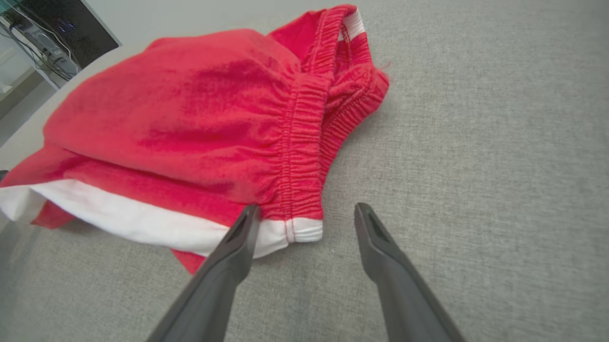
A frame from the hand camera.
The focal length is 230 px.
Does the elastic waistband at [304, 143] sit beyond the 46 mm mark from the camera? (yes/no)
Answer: Yes.
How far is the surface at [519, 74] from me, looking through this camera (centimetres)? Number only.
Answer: 14.5
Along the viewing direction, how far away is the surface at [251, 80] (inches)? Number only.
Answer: 4.5
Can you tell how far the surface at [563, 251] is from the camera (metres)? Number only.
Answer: 0.094
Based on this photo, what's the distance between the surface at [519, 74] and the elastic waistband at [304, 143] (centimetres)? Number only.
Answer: 15.2
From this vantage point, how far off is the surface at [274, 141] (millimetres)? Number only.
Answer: 113
